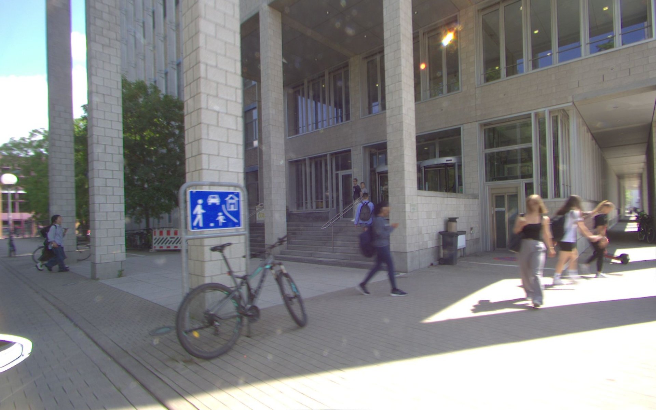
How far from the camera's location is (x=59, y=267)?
1002 centimetres

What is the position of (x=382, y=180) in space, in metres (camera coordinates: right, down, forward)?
(2.72, -1.49, 16.92)

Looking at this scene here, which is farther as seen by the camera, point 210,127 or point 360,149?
point 360,149

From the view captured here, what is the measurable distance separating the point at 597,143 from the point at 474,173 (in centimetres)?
991

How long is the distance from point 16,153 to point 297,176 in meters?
43.2

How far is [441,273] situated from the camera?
8176 mm

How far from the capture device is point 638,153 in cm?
2115

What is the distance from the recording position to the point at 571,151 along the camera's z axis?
436 inches

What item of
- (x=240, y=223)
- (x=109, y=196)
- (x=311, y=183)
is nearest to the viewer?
(x=240, y=223)

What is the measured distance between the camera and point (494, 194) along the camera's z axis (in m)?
12.8

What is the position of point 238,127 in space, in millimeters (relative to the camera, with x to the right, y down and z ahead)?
(-1320, -1190, 4945)

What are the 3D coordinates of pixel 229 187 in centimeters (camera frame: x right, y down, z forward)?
(-139, -33, 471)

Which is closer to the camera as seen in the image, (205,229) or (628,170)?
(205,229)

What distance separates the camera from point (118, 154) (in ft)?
28.0

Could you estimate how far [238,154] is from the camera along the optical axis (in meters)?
4.90

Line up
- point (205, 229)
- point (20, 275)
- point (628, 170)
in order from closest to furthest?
1. point (205, 229)
2. point (20, 275)
3. point (628, 170)

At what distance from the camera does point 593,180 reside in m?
14.7

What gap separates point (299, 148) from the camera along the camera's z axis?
19.1 m

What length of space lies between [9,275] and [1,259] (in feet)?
22.1

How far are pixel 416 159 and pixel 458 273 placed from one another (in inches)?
120

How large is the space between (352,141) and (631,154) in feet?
61.5

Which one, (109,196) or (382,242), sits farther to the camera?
(109,196)

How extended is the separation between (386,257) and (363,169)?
1081 cm
